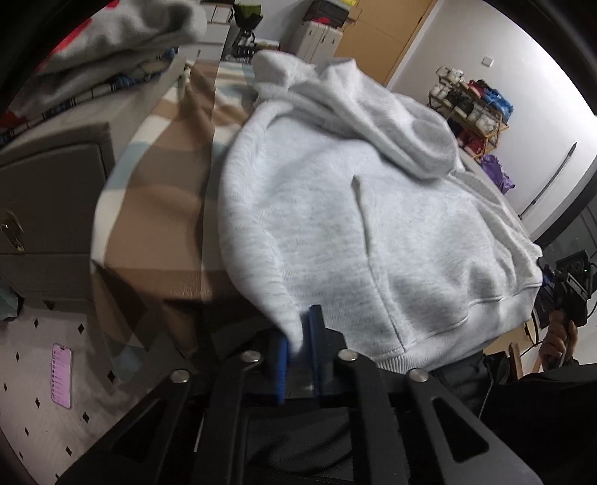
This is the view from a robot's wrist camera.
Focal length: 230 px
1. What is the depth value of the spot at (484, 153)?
98.8 centimetres
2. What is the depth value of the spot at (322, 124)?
25.7 centimetres
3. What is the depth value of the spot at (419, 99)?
150.1 centimetres
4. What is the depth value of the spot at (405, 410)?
5.8 centimetres
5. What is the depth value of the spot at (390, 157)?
26.4 centimetres
